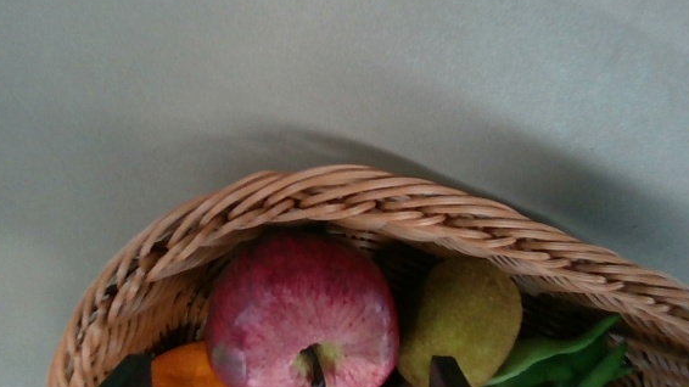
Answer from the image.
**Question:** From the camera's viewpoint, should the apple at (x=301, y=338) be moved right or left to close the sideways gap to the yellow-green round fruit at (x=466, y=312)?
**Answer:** right

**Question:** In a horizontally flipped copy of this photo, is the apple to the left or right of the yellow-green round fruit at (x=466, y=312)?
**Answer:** right

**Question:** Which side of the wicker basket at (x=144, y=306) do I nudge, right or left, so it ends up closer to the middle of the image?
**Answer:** left

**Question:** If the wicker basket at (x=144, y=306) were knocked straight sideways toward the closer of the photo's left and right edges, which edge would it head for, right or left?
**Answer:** left

